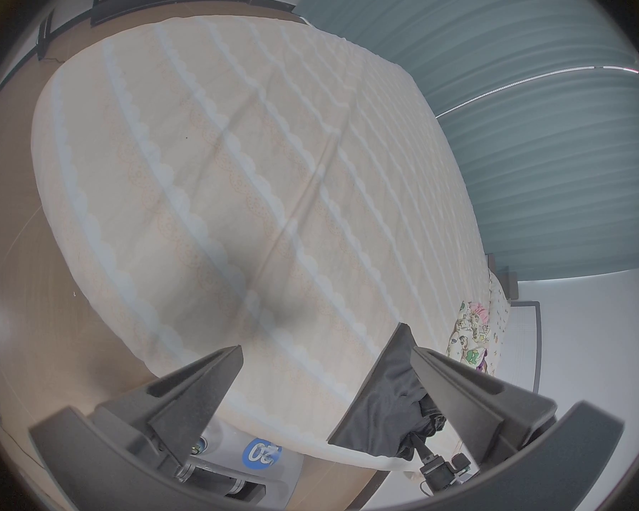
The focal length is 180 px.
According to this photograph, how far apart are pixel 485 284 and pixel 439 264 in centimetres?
97.8

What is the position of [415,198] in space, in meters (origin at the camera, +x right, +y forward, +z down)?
(0.220, 0.389, -0.133)

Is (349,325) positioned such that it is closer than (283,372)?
No

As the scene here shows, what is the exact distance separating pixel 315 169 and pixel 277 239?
107 millimetres

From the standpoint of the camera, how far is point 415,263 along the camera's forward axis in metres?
0.347

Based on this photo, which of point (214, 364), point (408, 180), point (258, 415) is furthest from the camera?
point (408, 180)

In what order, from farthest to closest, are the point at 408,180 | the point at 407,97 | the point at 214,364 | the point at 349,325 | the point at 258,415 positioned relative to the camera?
the point at 407,97, the point at 408,180, the point at 349,325, the point at 258,415, the point at 214,364

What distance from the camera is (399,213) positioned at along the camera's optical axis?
331 mm

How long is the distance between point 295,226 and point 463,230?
809 mm

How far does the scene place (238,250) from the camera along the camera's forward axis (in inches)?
6.26

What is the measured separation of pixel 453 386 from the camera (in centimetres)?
5.0

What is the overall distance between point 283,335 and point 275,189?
15.1cm

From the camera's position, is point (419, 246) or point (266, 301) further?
point (419, 246)

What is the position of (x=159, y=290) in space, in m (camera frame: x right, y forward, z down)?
(-0.125, 0.116, 0.026)

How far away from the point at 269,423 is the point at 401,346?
0.223 meters

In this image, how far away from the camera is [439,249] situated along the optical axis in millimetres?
447

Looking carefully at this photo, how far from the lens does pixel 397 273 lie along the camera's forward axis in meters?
0.303

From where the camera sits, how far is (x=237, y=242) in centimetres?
15.9

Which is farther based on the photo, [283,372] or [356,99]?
[356,99]

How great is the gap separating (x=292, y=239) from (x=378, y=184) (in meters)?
0.201

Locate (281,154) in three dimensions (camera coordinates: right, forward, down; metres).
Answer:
(-0.044, 0.196, -0.116)

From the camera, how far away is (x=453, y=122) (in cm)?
97.7

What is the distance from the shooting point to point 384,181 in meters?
0.316
